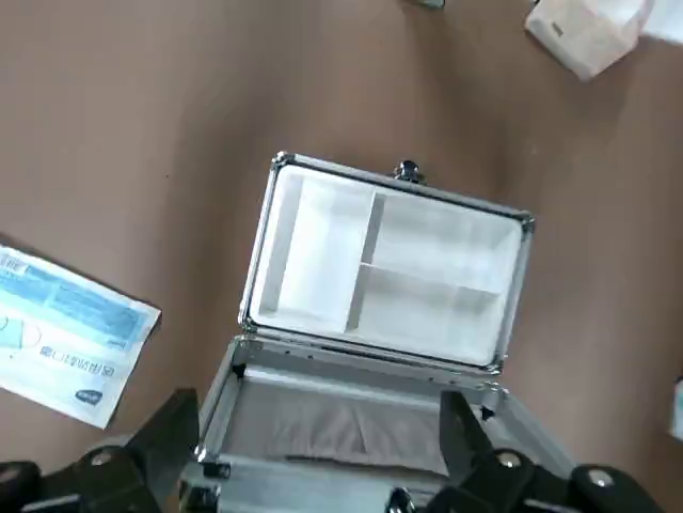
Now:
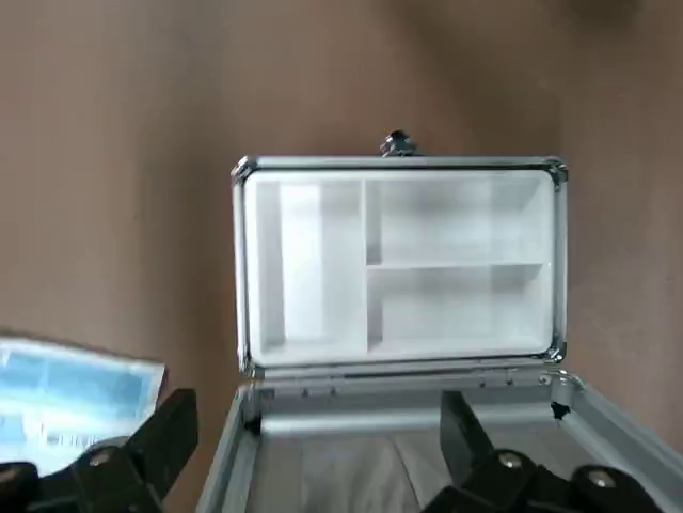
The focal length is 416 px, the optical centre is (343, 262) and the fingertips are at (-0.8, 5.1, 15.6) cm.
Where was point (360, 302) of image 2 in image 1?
[348, 291]
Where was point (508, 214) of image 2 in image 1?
[481, 249]
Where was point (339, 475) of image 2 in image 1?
[306, 419]
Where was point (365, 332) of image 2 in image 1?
[345, 317]
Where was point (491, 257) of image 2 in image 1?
[460, 280]
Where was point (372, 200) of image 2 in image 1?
[377, 210]
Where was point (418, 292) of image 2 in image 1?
[397, 294]
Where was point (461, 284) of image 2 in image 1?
[432, 296]
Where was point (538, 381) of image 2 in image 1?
[474, 386]
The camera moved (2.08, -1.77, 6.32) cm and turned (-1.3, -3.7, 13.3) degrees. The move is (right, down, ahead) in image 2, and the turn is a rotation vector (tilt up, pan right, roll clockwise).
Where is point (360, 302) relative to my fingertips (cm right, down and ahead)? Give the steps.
In image 1: (348, 291)
Lens distortion: small
Corrected for the turn = (348, 291) rotated by (1.3, 3.7, -13.3) degrees = (380, 277)
Shift in y = 277 - 302 = -25 px
Pixels from centre = 277 - 262 = 15 px
Depth = (focal length * move down - pixels from centre * move ahead) / shift = (416 * (-1.77) - 15 * 6.32) / (-25) = (-736.32 - 94.8) / (-25) = -831.12 / (-25) = 33.2 cm
Right of the camera = (x - centre x) * depth / focal length = (360 - 343) * 33.2 / 416 = 1.4 cm
Down from the camera = (y - centre y) * depth / focal length = (302 - 262) * 33.2 / 416 = 3.2 cm
Offset = (right, down, depth) - fingertips = (1.4, 3.2, 33.2) - (-0.8, 5.1, 15.6) = (2.2, -1.9, 17.6) cm
If I closed now, would that point be between the fingertips? no
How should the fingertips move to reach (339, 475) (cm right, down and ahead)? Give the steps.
In image 1: (306, 419)
Lens distortion: small
Corrected for the turn = (306, 419) rotated by (1.3, 3.7, -13.3) degrees = (369, 409)
Shift in y = 409 - 475 = -66 px
Pixels from centre = 409 - 262 = 147 px
Depth = (focal length * move down - pixels from centre * move ahead) / shift = (416 * (-1.77) - 147 * 6.32) / (-66) = (-736.32 - 929.04) / (-66) = -1665.36 / (-66) = 25.2 cm
Right of the camera = (x - centre x) * depth / focal length = (339 - 343) * 25.2 / 416 = -0.2 cm
Down from the camera = (y - centre y) * depth / focal length = (475 - 262) * 25.2 / 416 = 12.9 cm
Offset = (right, down, depth) - fingertips = (-0.2, 12.9, 25.2) - (-0.8, 5.1, 15.6) = (0.6, 7.8, 9.6) cm
If I closed now, would that point be between the fingertips? no
